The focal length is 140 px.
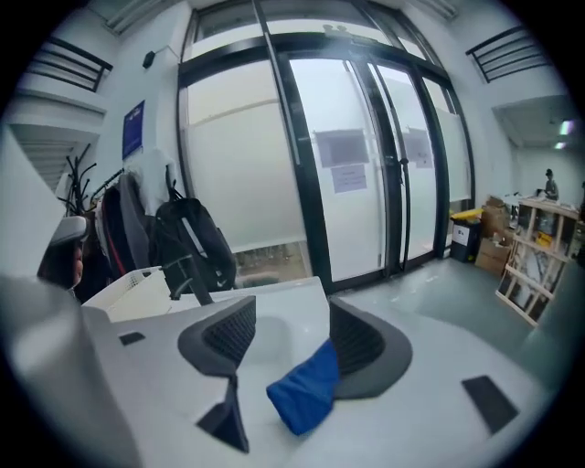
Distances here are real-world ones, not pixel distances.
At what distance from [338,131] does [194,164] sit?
123.6 centimetres

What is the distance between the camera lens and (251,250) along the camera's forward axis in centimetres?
121.7

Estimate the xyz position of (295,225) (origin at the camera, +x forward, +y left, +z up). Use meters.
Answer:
(1.136, -0.036, 0.071)

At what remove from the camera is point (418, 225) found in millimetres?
1130

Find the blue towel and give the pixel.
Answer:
(307, 389)

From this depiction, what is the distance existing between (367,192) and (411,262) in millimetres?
940

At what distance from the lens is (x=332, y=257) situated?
1.205 m

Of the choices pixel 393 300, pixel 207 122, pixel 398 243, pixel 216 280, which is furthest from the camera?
pixel 398 243

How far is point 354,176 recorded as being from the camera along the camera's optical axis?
1031 mm

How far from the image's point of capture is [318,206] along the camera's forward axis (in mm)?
1056

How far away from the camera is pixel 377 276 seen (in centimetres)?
127.3

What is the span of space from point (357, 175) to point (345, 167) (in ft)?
0.403

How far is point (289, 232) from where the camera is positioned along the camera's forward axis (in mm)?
1152

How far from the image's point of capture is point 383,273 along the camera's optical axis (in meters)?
1.263

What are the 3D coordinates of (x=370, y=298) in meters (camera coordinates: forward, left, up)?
(1.131, -0.746, -0.607)

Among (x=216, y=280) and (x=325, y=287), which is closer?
(x=216, y=280)

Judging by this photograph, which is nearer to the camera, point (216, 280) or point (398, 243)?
point (216, 280)

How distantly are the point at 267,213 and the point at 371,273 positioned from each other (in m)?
1.170
